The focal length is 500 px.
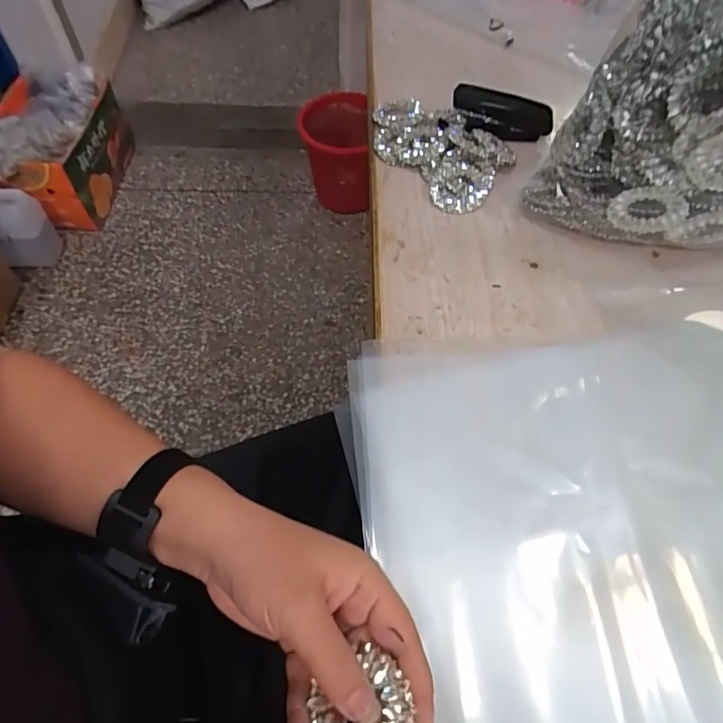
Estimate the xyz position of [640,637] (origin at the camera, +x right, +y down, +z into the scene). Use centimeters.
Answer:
(17.6, 17.3, 31.5)

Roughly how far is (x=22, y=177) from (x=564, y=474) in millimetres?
1464

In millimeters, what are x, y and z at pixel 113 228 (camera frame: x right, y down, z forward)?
(-723, -388, 1460)

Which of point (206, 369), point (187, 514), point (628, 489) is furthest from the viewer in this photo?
point (206, 369)

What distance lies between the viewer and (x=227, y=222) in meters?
1.494

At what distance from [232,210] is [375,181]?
1120 millimetres

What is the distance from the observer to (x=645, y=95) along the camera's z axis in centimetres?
38.4

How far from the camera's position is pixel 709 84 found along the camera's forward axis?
1.161 ft

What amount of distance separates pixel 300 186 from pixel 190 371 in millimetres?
714

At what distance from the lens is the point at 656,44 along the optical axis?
37.2 centimetres

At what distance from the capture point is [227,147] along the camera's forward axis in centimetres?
166.4

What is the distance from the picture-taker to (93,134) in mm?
1357

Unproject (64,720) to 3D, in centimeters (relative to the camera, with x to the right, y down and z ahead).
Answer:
(-17.5, 21.2, 29.5)

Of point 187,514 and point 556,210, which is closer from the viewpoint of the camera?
point 187,514

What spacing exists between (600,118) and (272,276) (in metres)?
1.092

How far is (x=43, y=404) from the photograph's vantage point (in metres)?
0.333

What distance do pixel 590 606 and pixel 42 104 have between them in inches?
68.62

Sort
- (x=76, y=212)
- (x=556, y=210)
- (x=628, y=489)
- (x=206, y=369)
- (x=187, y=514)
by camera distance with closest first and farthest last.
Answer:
1. (x=187, y=514)
2. (x=628, y=489)
3. (x=556, y=210)
4. (x=206, y=369)
5. (x=76, y=212)

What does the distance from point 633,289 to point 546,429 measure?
0.586 ft

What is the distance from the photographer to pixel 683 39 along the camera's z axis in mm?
356

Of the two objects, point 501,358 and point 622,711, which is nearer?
point 622,711

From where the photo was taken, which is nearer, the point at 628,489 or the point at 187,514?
the point at 187,514

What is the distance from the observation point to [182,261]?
141.8cm
